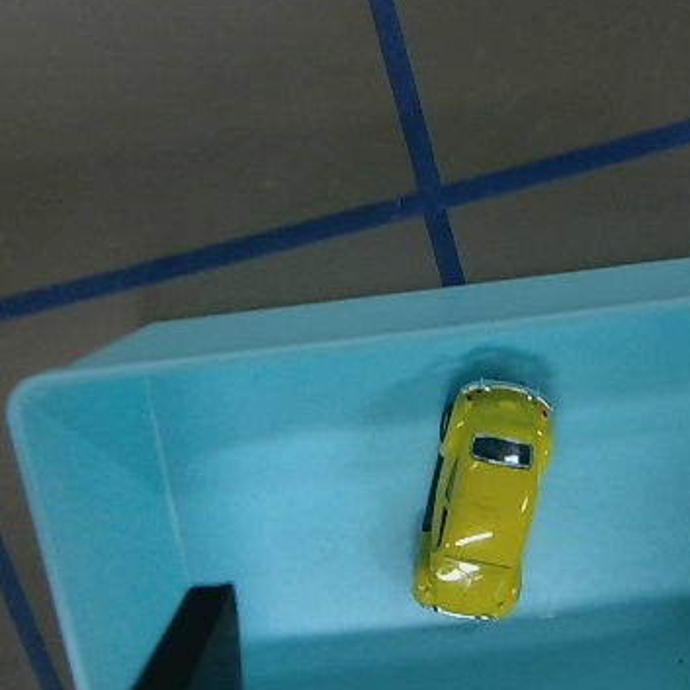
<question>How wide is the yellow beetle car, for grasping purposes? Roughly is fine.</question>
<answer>43mm</answer>
